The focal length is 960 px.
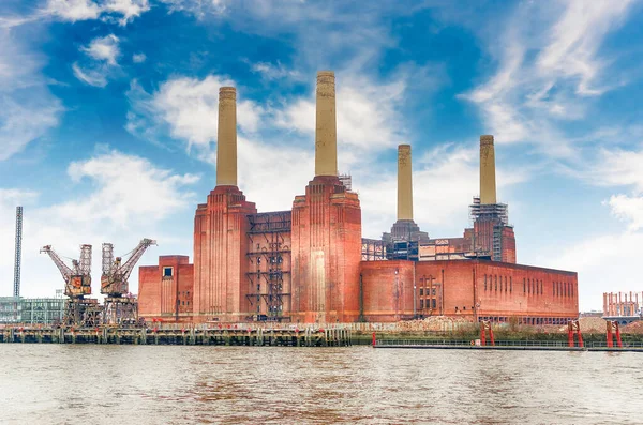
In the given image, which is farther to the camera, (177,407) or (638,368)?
(638,368)

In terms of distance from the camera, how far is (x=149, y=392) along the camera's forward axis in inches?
2468

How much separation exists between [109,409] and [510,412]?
21.9 m

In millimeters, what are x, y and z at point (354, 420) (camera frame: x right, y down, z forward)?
(1637, 10410, 48281)

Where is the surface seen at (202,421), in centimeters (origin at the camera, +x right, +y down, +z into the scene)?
(-595, 1041, 4803)

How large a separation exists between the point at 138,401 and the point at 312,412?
11.9 meters

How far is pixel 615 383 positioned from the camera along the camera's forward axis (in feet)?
213

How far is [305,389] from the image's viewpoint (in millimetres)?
62906

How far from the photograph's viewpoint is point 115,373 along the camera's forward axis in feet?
261

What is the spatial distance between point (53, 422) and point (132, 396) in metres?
11.3

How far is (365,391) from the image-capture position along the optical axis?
61281 mm

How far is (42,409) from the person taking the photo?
54.5 metres

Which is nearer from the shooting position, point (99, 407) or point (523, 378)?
point (99, 407)

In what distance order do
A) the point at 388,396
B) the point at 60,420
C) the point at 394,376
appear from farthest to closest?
1. the point at 394,376
2. the point at 388,396
3. the point at 60,420

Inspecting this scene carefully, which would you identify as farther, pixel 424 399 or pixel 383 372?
pixel 383 372

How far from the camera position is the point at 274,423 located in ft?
154

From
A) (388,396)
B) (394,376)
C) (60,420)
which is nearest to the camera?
(60,420)

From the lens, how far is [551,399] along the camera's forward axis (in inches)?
2226

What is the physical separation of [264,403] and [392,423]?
1054 cm

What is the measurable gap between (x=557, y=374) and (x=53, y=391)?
36.6m

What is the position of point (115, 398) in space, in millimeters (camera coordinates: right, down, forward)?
(-12630, 11416, 59031)

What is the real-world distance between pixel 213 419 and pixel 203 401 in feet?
25.3

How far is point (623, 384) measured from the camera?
6438cm
